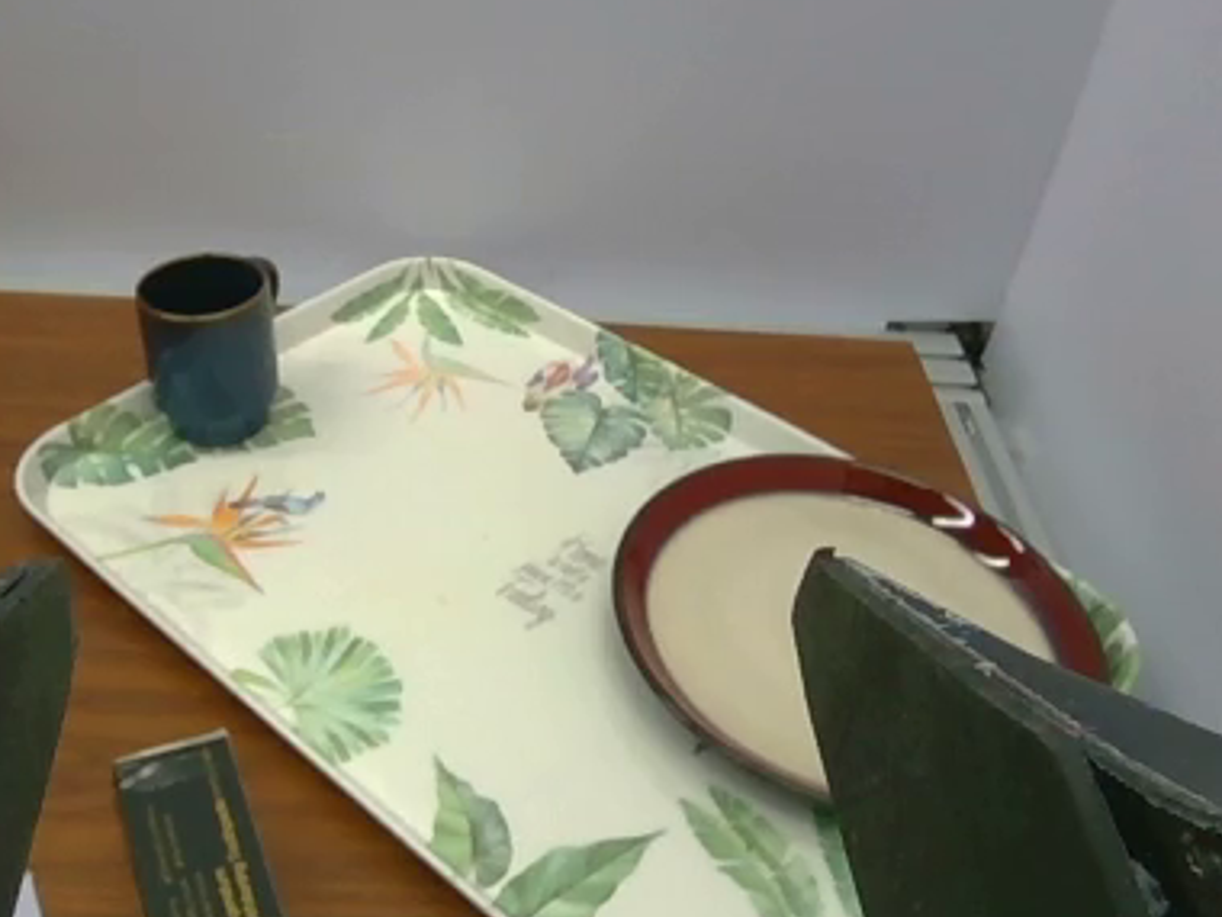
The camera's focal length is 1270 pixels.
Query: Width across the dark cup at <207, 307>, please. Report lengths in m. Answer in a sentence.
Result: The physical width of the dark cup at <207, 307> comes out to 0.061 meters.
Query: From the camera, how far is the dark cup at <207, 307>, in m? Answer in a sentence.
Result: The camera sees the dark cup at <207, 307> at a depth of 0.631 meters.
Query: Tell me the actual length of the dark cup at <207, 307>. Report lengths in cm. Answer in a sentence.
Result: Measured along its longest side, the dark cup at <207, 307> is about 9.4 centimeters.
